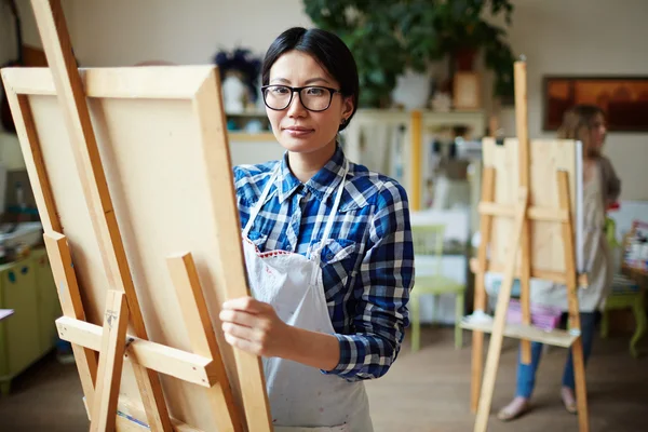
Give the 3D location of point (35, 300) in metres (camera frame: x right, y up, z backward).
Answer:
(-1.54, -0.45, -3.01)

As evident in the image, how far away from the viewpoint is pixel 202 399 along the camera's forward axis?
0.90 metres

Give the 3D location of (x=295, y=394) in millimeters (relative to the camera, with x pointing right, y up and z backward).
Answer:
(-51, -319, -1009)

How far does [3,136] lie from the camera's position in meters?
3.25

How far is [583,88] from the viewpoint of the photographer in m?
4.36

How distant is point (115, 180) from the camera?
2.79ft

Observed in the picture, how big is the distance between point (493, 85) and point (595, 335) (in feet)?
6.42

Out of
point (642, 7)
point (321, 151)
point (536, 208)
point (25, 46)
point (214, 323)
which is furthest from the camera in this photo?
point (642, 7)

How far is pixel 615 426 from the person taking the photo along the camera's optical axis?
2605 millimetres

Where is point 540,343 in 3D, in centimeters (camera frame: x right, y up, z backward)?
(105, -62, -274)

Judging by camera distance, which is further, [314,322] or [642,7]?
[642,7]

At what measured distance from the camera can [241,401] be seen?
2.81ft

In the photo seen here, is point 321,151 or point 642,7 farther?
point 642,7

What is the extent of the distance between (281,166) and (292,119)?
170 millimetres

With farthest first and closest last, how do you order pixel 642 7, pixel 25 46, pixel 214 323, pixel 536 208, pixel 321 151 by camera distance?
pixel 642 7 → pixel 25 46 → pixel 536 208 → pixel 321 151 → pixel 214 323

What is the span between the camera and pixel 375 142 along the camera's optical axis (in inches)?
162

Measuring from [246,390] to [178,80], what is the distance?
0.43 meters

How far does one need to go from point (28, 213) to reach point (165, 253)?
110 inches

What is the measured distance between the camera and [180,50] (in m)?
4.41

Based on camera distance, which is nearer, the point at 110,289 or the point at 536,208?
the point at 110,289

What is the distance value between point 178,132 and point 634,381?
3186 mm

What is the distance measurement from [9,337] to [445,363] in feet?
7.68

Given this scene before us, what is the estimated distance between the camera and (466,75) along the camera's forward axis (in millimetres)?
4059
